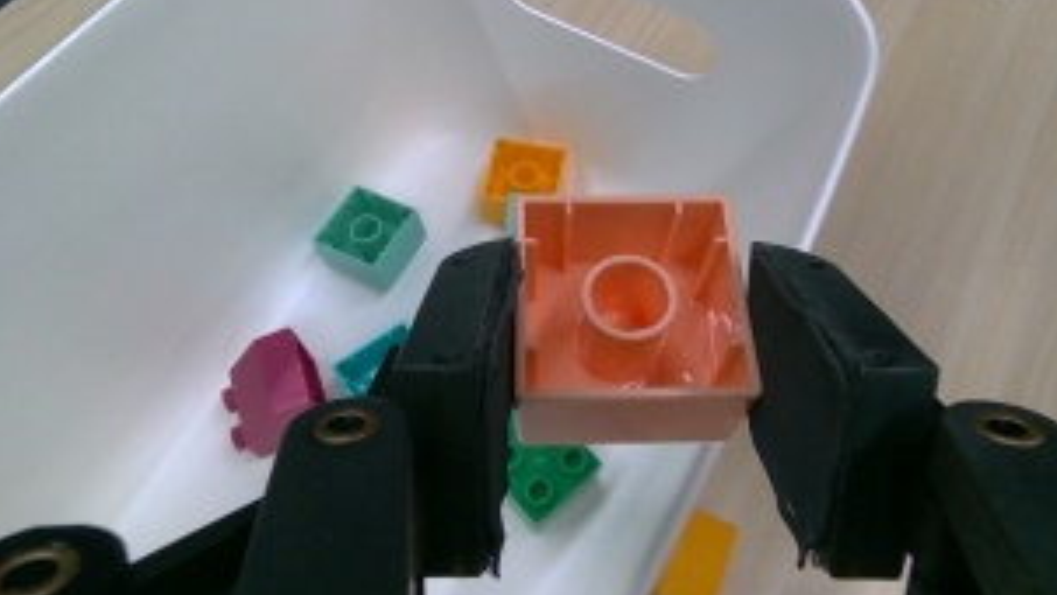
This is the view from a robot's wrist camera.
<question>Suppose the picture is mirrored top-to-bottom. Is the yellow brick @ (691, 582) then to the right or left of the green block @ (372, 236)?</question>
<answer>right</answer>
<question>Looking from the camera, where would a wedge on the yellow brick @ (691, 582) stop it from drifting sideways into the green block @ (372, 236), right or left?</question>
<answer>left</answer>
